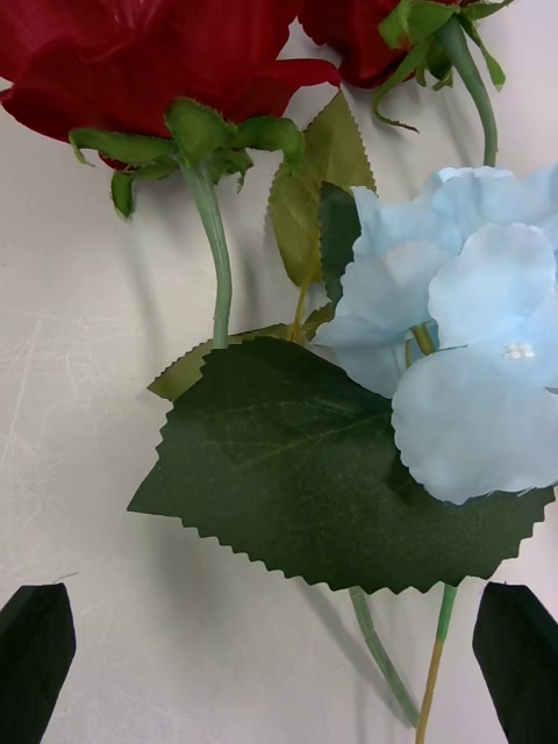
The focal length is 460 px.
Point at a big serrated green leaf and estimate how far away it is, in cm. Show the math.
Location: (314, 466)
Edge pixels: (170, 410), (514, 556)
Size in the image = √((514 - 170)² + (556 - 410)²) = 374 px
Actual size ≈ 8.5 cm
Depth = focal length × actual size / size in the image = 460 × 8.5 / 374 = 10.5 cm
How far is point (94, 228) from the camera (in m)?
0.16
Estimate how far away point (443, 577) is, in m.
0.10
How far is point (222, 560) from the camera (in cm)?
17.4
